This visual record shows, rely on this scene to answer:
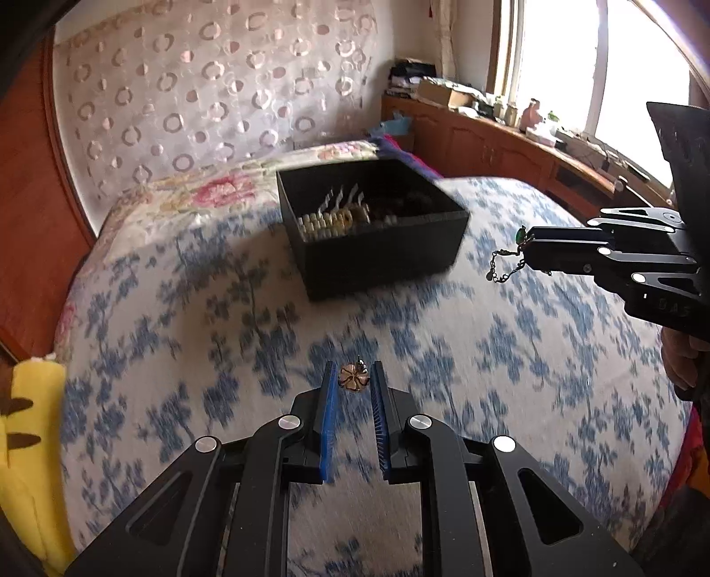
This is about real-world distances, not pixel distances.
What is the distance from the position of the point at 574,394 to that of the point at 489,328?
0.09m

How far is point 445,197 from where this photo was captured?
0.20 m

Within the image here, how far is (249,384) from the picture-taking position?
0.498 ft

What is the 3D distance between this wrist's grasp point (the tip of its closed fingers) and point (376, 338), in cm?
5.0

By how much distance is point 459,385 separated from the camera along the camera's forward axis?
155mm

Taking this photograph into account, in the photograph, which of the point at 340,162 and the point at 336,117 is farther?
the point at 336,117

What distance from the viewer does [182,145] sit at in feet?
4.53

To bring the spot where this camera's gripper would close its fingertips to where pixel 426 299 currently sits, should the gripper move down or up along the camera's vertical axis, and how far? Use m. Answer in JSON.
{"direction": "up", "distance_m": 0.036}

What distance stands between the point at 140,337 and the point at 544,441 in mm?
300

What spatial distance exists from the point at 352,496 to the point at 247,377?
9.3 centimetres

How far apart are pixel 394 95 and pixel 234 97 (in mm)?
1213

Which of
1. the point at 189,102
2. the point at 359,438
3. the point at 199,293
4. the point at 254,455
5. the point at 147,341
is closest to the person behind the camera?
the point at 254,455

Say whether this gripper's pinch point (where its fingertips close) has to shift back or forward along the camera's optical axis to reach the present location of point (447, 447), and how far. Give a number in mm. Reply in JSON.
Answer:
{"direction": "back", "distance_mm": 65}

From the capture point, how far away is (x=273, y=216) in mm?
273

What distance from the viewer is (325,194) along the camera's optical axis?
0.844 feet

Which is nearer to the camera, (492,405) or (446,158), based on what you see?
(492,405)

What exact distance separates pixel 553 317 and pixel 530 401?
0.300 feet

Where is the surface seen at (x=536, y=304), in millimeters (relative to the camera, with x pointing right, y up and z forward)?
(159, -2, 202)

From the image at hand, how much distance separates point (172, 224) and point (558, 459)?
107.9cm

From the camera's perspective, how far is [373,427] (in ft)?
0.45

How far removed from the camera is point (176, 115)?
1.21 metres

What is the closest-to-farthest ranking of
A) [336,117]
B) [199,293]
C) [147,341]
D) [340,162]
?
[147,341], [199,293], [340,162], [336,117]

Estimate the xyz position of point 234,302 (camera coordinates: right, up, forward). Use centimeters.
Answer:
(-9.2, 0.0, 19.4)

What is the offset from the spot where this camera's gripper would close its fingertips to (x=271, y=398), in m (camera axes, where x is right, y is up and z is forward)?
(-0.048, -0.022, 0.017)

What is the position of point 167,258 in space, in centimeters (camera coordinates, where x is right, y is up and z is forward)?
(-19.2, 4.5, 23.1)

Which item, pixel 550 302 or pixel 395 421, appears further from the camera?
pixel 550 302

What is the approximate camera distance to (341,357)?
6.61 inches
